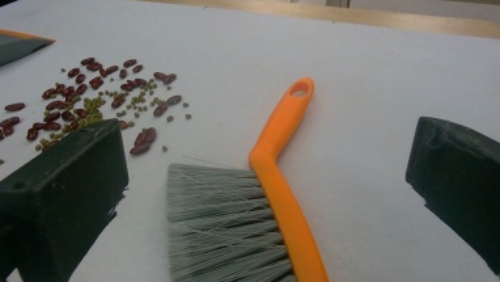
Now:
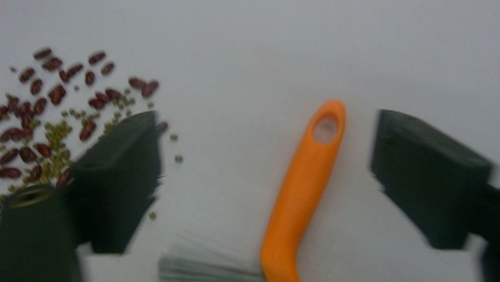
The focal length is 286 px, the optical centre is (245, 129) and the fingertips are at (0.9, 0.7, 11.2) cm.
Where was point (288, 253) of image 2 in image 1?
[272, 154]
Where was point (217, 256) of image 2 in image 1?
[215, 164]
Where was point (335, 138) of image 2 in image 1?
[307, 95]
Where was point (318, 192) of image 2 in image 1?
[294, 124]
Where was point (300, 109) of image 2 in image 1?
[281, 86]
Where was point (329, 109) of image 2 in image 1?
[302, 81]
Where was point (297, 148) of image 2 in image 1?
[279, 102]
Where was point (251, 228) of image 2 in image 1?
[243, 151]
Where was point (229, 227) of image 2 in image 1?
[226, 152]
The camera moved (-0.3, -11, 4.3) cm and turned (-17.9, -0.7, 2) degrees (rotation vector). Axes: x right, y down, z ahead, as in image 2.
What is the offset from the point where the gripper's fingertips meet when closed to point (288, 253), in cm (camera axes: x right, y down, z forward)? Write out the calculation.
In image 1: (272, 154)
Lens distortion: small
With the camera's turn undone = (272, 154) rotated by (17.9, 0.7, -2) degrees = (275, 62)
Disparity in y = 62 − 253 = -191 px
Pixels from centre = 62 − 129 = -67 px
Depth = (focal length × move down − pixels from centre × move ahead) / disparity = (286 × (-11) − (-67) × 4.3) / (-191) = (-3146 − (-288.1)) / (-191) = -2857.9 / (-191) = 15.0 cm
Right of the camera = (x − centre x) × depth / focal length = (288 − 245) × 15.0 / 286 = 2.3 cm
Down from the camera = (y − centre y) × depth / focal length = (253 − 129) × 15.0 / 286 = 6.5 cm
Offset = (right, down, depth) − fingertips = (2.3, 6.5, 15.0) − (0.9, 0.7, 11.2) = (1.4, 5.8, 3.8) cm
Is that point where the fingertips would close? no
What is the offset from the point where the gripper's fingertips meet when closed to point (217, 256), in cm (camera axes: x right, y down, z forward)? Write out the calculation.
In image 1: (215, 164)
Lens distortion: small
With the camera's turn undone = (215, 164) rotated by (17.9, 0.7, -2) degrees = (218, 75)
Disparity in y = 75 − 256 = -181 px
Pixels from centre = 75 − 129 = -54 px
Depth = (focal length × move down − pixels from centre × move ahead) / disparity = (286 × (-11) − (-54) × 4.3) / (-181) = (-3146 − (-232.2)) / (-181) = -2913.8 / (-181) = 16.1 cm
Right of the camera = (x − centre x) × depth / focal length = (217 − 245) × 16.1 / 286 = -1.6 cm
Down from the camera = (y − centre y) × depth / focal length = (256 − 129) × 16.1 / 286 = 7.1 cm
Offset = (right, down, depth) − fingertips = (-1.6, 7.1, 16.1) − (0.9, 0.7, 11.2) = (-2.5, 6.4, 4.9) cm
Is that point where the fingertips would close? no
